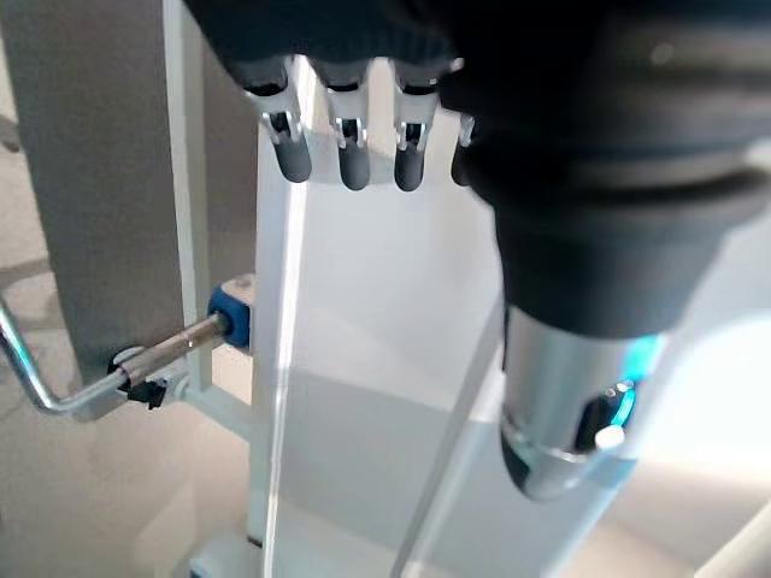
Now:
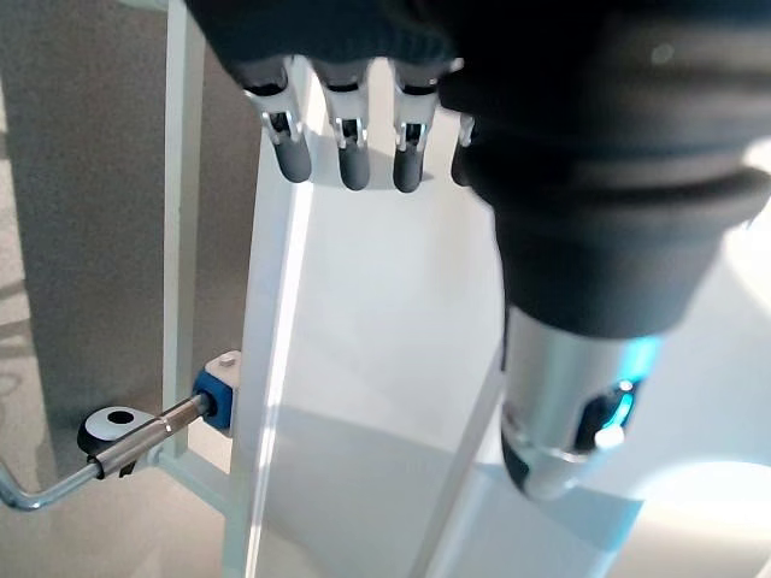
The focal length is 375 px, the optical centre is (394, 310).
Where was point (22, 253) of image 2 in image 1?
[34, 191]
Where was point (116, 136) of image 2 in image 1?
[115, 66]
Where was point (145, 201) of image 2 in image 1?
[150, 137]
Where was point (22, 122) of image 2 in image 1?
[20, 51]
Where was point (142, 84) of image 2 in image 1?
[138, 7]
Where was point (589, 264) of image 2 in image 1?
on the gripper
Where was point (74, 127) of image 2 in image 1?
[72, 56]
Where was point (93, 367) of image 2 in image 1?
[115, 309]
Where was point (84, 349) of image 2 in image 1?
[105, 291]
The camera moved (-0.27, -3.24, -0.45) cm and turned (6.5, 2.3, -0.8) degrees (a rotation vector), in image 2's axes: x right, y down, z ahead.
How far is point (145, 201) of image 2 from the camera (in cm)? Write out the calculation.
Same point in image 1: (150, 137)
Lens distortion: small
Corrected for the turn = (150, 137) rotated by (-6.5, -2.3, 0.8) degrees = (142, 179)
Parallax in y = 179 - 201 = -22 px
Pixels from centre = 179 - 310 = -131 px
Depth = (focal length · move down - pixels from centre · move ahead) / parallax = (375 · (-3.24) - (-131) · (-0.45)) / (-22) = (-1215 - 58.95) / (-22) = -1273.95 / (-22) = 57.9 cm
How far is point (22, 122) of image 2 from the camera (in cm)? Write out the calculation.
Same point in image 1: (20, 51)
Lens distortion: too large to triangulate
Depth ≈ 44.3 cm
